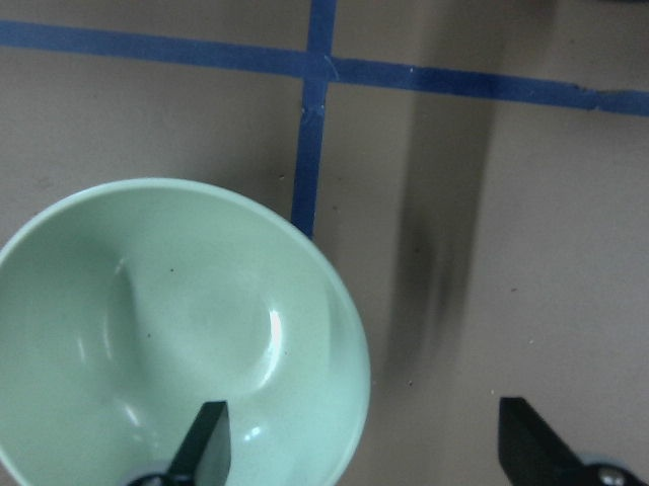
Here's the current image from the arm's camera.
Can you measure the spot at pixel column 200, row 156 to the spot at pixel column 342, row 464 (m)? I get 0.132 m.
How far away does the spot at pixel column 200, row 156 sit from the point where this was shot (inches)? Approximately 7.8 in.
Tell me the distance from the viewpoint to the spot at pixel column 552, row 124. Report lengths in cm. 19.4 cm from the camera.
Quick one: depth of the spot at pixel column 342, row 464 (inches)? Around 6.4 in.
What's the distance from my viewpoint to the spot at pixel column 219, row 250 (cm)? 20.0 cm or so.
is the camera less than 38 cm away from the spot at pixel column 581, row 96 Yes.
